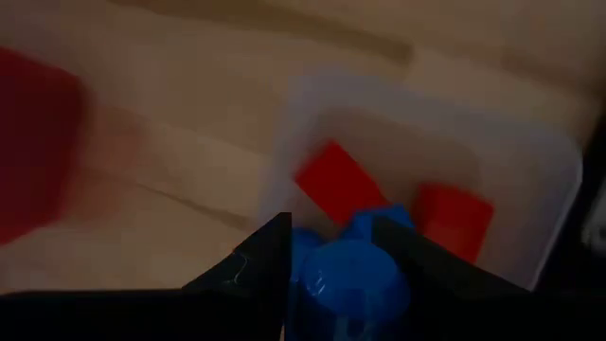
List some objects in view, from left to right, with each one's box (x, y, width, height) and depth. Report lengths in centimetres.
1. red block: [0, 48, 85, 196]; 17.6 cm
2. clear plastic container: [259, 72, 322, 217]; 18.9 cm
3. red block: [295, 141, 94, 84]; 16.3 cm
4. red block: [412, 183, 81, 80]; 16.4 cm

